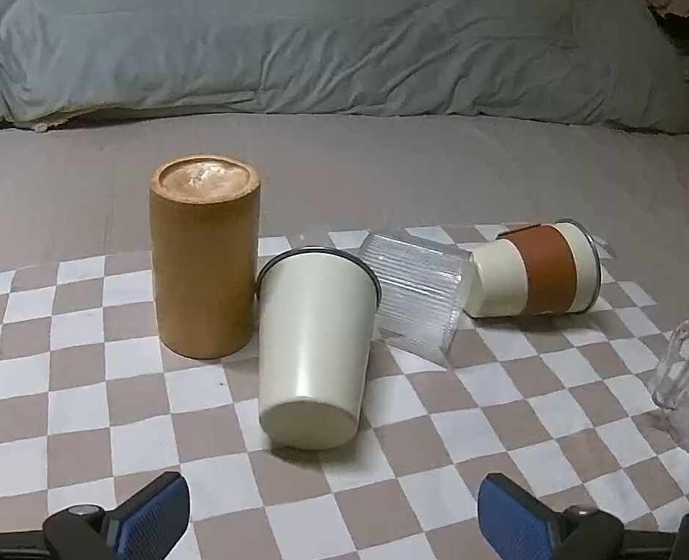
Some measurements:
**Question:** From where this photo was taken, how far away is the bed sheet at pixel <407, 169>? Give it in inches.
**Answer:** The depth is 33.1 inches.

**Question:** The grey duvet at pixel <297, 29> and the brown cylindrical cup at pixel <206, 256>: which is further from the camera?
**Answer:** The grey duvet is further.

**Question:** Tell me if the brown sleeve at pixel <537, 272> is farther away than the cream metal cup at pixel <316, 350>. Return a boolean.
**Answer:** true

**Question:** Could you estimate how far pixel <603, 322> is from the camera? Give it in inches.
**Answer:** The depth is 18.1 inches.

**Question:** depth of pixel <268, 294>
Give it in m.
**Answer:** Pixel <268, 294> sits about 0.337 meters away.

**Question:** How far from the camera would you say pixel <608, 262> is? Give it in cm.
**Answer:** It's 54.8 centimeters away.

